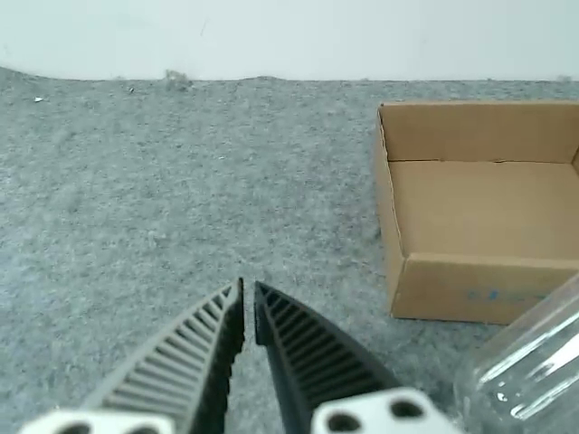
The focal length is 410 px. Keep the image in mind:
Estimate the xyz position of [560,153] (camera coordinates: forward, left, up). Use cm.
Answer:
(37.7, -25.0, 6.3)

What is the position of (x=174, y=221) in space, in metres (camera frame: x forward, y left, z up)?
(0.372, 0.105, 0.000)

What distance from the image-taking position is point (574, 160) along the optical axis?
0.378 m

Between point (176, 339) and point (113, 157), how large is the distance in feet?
1.283

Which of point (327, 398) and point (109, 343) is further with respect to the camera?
point (109, 343)

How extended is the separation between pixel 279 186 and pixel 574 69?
0.413 meters

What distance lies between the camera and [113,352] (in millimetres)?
279

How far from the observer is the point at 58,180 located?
42.0cm

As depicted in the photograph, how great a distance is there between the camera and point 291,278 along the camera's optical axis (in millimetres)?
317

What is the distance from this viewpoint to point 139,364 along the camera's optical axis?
90mm

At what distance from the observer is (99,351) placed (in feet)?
0.925

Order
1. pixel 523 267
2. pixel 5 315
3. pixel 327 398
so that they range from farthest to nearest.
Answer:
pixel 5 315 → pixel 523 267 → pixel 327 398

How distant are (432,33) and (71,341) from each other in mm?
499

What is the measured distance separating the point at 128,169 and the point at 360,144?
244mm

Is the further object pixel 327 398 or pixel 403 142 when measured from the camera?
pixel 403 142

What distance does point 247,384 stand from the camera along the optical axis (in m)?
0.254

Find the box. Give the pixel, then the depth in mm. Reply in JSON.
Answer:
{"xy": [479, 288], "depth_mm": 243}

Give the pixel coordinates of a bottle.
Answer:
(533, 370)

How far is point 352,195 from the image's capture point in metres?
0.379
